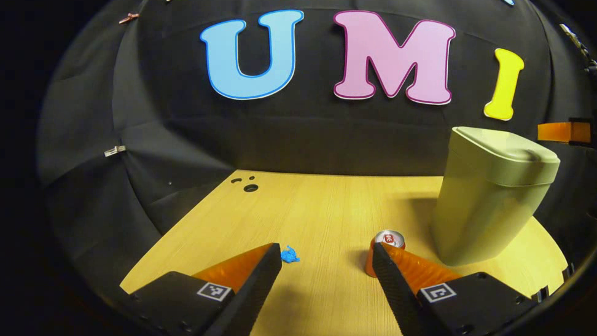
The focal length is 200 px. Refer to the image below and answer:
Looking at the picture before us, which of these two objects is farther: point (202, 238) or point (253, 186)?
point (253, 186)

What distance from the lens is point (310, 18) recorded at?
397 mm

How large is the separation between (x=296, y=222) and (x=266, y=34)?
60.6 centimetres

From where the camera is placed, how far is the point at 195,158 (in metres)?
0.736

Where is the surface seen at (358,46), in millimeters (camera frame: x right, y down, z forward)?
(148, -371, 418)

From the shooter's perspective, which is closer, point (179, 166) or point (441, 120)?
point (441, 120)

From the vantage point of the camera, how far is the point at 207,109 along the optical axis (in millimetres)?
613

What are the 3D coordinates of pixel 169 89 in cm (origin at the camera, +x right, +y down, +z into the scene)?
(-51.0, -32.2, 57.6)

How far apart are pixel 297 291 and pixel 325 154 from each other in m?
0.480

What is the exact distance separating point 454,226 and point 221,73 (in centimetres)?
76.1

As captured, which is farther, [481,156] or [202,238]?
[202,238]

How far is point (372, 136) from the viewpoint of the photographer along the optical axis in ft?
1.883

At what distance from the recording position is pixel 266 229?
0.490m

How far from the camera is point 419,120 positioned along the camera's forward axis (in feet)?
1.635

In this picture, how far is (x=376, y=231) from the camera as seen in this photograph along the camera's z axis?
439 mm

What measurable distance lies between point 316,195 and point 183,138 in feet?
1.895

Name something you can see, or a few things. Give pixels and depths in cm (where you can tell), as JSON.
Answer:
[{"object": "small blue crumpled paper", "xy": [288, 253], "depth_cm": 38.6}, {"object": "pale green bin", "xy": [489, 203], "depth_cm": 18.4}, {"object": "wooden table", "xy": [317, 209], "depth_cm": 55.3}, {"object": "pop can", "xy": [387, 238]}]

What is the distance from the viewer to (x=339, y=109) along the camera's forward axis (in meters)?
0.542
